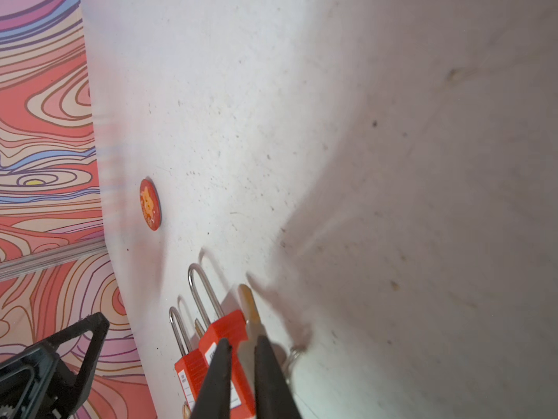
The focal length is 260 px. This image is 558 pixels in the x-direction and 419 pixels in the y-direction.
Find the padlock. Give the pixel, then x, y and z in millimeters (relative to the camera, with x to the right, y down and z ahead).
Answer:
[227, 327], at (-30, 61, 145)

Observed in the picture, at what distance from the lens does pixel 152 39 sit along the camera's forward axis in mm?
171

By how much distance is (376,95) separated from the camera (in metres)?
0.07

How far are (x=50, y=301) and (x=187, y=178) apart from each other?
770 mm

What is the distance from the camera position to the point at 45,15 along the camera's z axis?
1.134 ft

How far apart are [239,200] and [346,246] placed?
0.06 m

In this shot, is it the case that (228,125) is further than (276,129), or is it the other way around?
(228,125)

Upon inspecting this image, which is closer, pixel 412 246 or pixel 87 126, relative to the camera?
pixel 412 246

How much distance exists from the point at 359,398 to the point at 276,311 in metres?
0.04

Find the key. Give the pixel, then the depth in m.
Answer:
[250,304], 0.133 m

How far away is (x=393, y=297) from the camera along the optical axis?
0.08 m

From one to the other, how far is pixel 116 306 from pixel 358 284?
82.2cm

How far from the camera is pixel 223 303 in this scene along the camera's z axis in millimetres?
171

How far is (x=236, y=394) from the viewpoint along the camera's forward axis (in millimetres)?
134

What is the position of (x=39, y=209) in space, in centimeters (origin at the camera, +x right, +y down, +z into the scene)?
(-60.0, -0.1, 56.8)

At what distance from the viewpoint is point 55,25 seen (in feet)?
1.18

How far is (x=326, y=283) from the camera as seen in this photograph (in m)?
0.10

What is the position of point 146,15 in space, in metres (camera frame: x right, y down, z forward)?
(-0.095, -0.130, 0.170)
